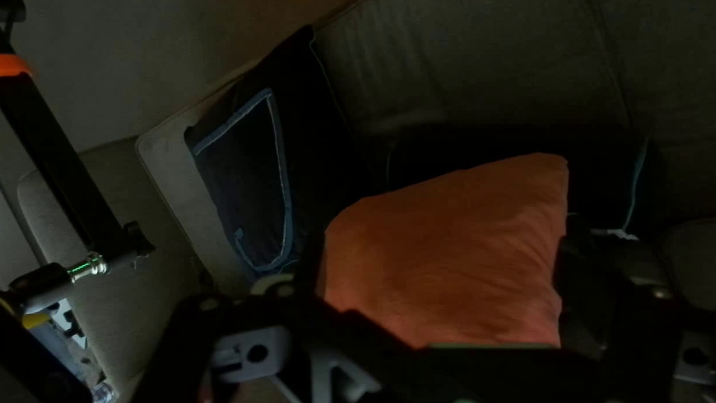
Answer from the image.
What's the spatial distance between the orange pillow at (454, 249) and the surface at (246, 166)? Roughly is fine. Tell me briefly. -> Around 20 inches.
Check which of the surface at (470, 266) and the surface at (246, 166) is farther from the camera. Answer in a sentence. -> The surface at (246, 166) is farther.
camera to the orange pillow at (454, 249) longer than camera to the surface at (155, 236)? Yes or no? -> No.
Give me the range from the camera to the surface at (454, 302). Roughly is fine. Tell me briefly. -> 18 inches.
